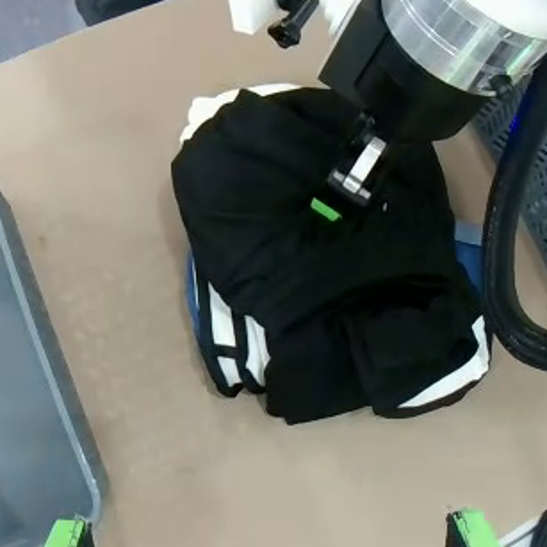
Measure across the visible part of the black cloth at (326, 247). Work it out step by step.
Actual size ≈ 24.5 cm
Edges: (282, 93), (373, 408)
Size in the image = √((373 - 282)² + (408 - 93)²) = 328 px
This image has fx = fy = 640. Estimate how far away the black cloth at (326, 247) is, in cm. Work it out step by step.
Depth = focal length · actual size / size in the image = 640 · 24.5 / 328 = 47.8 cm
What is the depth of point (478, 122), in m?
0.579
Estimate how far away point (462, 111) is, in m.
0.311
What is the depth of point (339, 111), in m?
0.465
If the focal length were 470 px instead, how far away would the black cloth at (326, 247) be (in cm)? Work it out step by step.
Depth = focal length · actual size / size in the image = 470 · 24.5 / 328 = 35.1 cm
